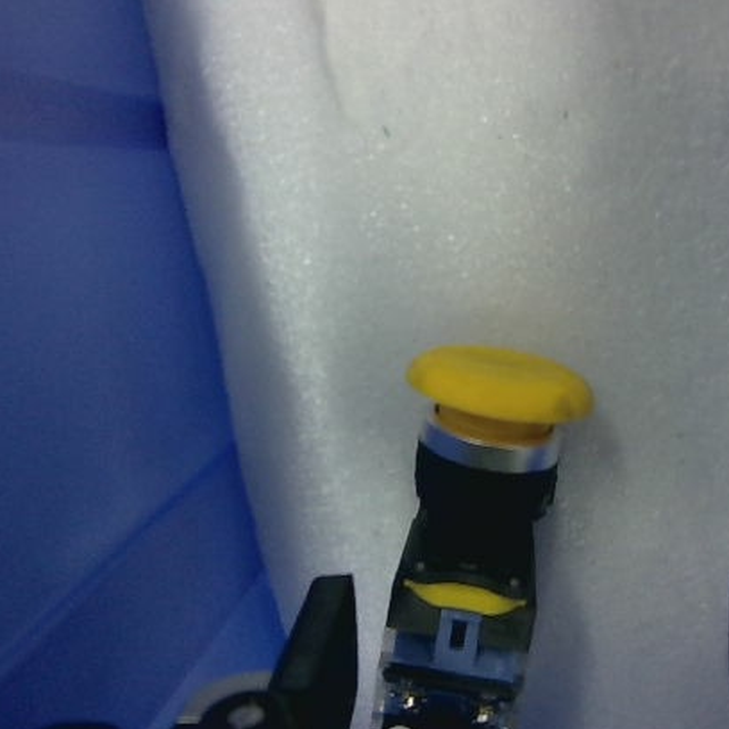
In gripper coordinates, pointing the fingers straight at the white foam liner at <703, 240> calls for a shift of 4 cm right and 7 cm up.
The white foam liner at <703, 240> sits 9 cm from the gripper's fingertips.
